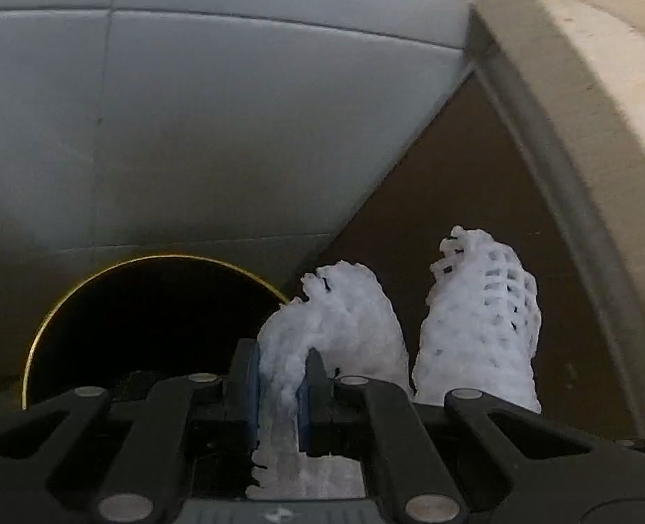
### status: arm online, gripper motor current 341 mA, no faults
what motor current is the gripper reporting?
The gripper motor current is 341 mA.

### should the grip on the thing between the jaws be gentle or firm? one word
Gentle

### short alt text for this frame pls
Gripper holding white foam netting beside black bin

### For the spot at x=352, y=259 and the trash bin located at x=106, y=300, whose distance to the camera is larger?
The spot at x=352, y=259 is further.

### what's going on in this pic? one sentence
A black gripper has a piece of white mesh-like foam between its jaws, with a similar piece to the right and a dark gold-rimmed round bin to the left against a tiled wall.

